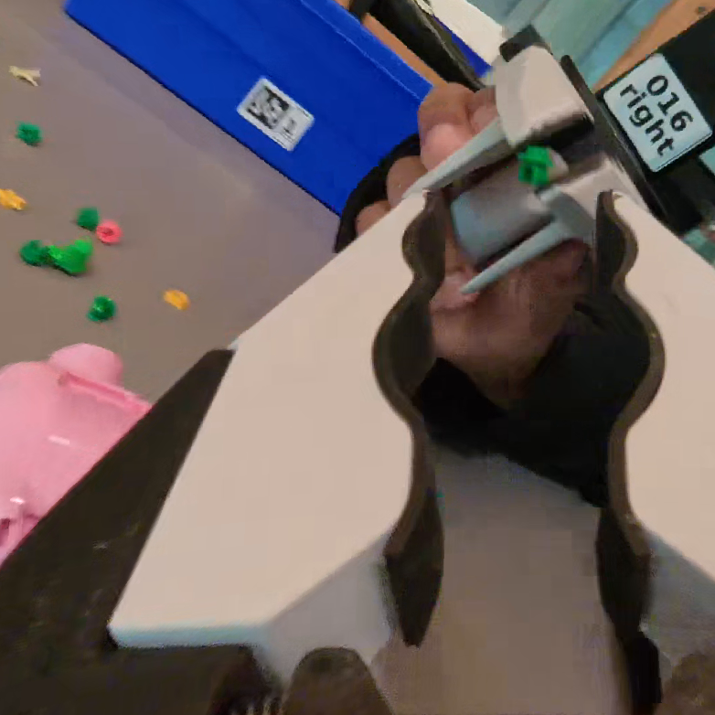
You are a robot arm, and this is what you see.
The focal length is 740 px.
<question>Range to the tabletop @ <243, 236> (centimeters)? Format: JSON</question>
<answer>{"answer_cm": 40.2}</answer>
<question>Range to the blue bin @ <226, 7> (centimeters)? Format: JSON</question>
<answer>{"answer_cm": 47.1}</answer>
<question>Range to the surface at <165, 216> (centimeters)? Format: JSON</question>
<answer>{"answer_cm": 36.5}</answer>
